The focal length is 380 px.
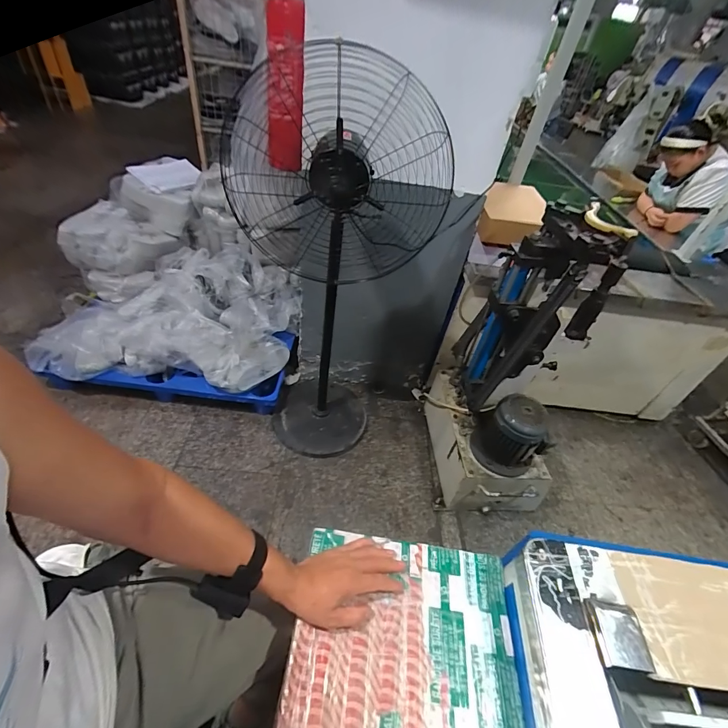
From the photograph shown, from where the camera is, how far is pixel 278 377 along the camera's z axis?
161.8cm

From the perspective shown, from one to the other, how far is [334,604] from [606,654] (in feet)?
1.19

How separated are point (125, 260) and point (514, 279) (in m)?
1.79

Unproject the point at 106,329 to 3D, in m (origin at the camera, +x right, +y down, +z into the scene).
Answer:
(-1.099, -0.146, 1.605)

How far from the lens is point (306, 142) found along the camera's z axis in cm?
94.2

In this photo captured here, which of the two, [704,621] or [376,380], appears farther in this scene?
[376,380]

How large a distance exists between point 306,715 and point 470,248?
4.407 ft

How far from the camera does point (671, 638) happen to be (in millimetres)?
510

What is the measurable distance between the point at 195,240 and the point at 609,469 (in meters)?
2.28

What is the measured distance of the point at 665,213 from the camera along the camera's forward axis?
1811 mm

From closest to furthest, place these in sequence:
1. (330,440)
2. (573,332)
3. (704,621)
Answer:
(704,621), (573,332), (330,440)

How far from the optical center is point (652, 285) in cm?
150.1

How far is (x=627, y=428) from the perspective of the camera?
6.077 feet

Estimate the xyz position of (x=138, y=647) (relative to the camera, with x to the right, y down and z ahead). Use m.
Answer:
(-0.276, 0.348, 0.460)

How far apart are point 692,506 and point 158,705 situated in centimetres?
195.0

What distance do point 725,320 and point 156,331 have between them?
2230 mm

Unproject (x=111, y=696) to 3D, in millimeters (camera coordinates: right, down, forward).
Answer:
(-275, 361, 409)

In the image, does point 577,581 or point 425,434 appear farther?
point 425,434

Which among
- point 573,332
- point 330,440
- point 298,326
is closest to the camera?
point 573,332

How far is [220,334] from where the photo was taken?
1.58 m

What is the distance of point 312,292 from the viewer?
1.65m

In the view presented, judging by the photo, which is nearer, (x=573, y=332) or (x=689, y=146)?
(x=573, y=332)

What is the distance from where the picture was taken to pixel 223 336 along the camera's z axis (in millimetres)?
1574
